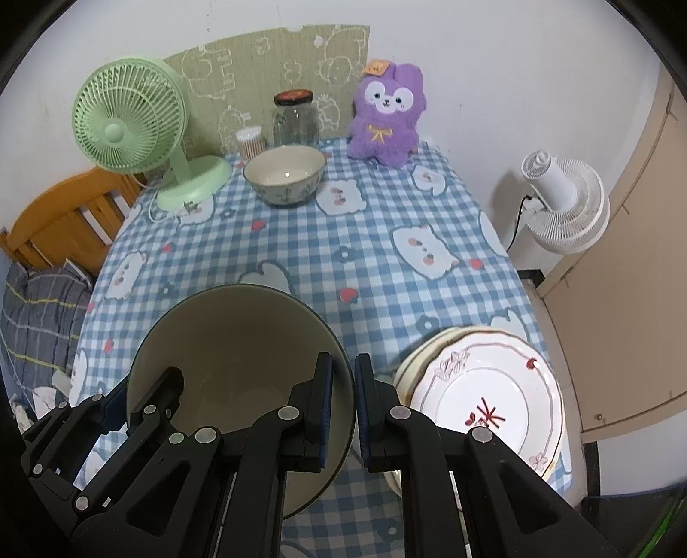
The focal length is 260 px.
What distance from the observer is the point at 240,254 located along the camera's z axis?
35.3 cm

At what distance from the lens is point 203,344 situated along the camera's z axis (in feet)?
0.47

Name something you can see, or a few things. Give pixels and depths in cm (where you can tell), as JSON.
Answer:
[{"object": "smaller patterned bowl", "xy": [284, 174], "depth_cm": 40.0}, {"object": "white fan", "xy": [562, 201]}]

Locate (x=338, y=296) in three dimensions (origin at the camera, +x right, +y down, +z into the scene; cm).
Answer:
(-0.4, 0.2, 31.9)

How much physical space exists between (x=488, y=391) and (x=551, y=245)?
539 mm

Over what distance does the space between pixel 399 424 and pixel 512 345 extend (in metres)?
0.22

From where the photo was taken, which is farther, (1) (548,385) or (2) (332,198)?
(2) (332,198)

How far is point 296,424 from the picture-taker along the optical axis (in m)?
0.07

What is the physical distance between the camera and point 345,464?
0.724 ft

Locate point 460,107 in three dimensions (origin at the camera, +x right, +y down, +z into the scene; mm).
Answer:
(278, -439, 460)

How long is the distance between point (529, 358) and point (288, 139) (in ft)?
1.67

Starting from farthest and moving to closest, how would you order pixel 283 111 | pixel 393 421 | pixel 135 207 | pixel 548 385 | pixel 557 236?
pixel 557 236, pixel 135 207, pixel 283 111, pixel 548 385, pixel 393 421

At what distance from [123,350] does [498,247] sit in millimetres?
581

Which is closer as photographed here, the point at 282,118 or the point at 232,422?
the point at 232,422

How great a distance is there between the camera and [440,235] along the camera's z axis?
37.7 centimetres

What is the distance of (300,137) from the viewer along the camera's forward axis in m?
0.43

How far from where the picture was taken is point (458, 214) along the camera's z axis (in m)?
0.40

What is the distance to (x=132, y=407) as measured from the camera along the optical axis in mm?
101
